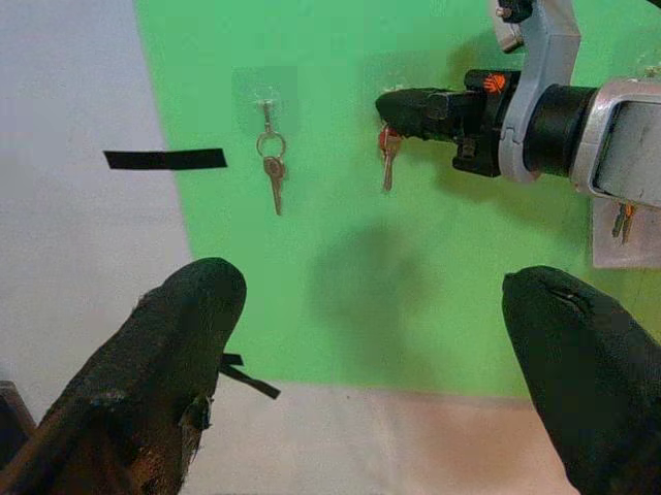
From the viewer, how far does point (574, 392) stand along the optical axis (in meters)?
0.072

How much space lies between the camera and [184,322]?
72 mm

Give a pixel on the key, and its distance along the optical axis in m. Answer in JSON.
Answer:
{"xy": [387, 166], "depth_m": 0.338}

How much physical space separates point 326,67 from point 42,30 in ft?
0.735

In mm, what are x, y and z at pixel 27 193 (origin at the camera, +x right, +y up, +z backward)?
(-289, 54, -393)

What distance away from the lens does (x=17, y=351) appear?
1.632 feet

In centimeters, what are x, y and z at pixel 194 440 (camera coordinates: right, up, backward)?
(-2.5, -3.5, -7.6)

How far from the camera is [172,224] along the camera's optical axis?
1.273 ft

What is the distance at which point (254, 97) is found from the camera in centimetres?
32.6

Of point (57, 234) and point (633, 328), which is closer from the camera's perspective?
point (633, 328)

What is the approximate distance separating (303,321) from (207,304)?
0.343 metres

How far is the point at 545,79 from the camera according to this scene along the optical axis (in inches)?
8.21

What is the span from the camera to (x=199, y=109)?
335mm

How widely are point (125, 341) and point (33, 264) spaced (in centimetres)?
46.1

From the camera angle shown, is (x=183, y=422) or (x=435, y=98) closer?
(x=183, y=422)

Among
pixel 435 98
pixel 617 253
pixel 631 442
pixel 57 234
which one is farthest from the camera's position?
pixel 57 234

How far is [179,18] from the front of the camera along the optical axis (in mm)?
308

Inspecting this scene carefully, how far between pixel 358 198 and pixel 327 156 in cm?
4.4
